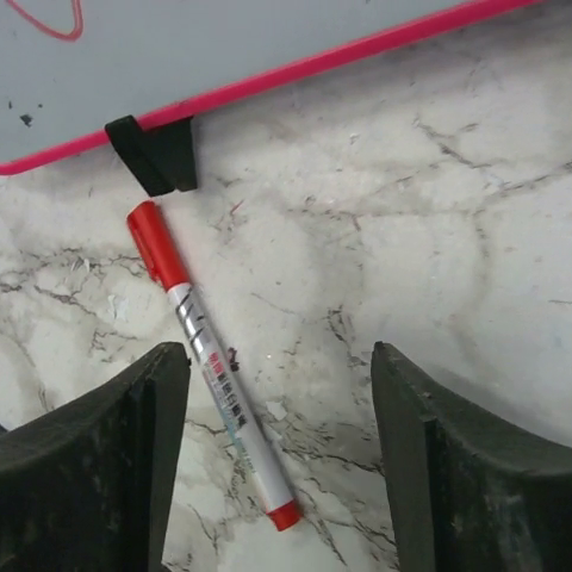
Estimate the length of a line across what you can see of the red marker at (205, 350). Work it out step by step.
Actual span ≈ 13.8 cm
Edge pixels: (138, 207), (289, 527)
Span in the image = √((289 - 138)² + (527 - 207)²) = 354 px
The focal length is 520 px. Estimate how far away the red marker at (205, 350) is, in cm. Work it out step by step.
Distance from the camera = focal length · actual span / span in the image = 520 · 13.8 / 354 = 20.3 cm
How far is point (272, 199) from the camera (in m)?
0.197
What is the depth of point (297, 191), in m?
0.192
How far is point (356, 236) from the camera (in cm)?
18.0
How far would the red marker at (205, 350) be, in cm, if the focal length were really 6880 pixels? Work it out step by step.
Distance from the camera = focal length · actual span / span in the image = 6880 · 13.8 / 354 = 268.2 cm
